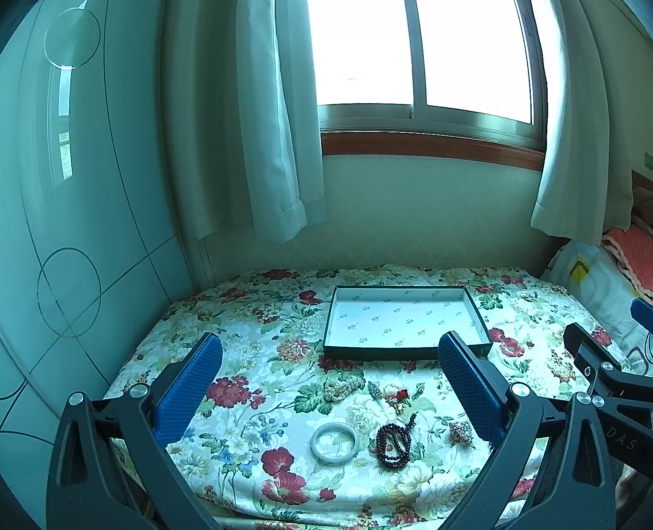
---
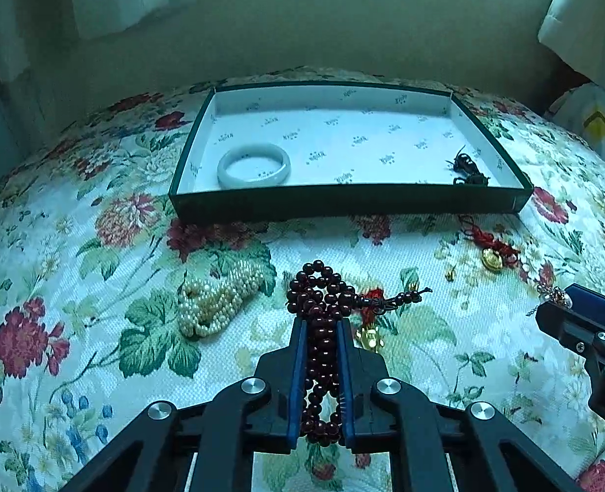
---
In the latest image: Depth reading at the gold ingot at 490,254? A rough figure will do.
approx. 217 millimetres
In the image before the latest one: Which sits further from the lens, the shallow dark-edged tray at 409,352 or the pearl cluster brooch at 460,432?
the shallow dark-edged tray
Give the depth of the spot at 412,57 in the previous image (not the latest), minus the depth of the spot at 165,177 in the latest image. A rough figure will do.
347 millimetres
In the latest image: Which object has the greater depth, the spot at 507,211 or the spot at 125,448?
the spot at 507,211
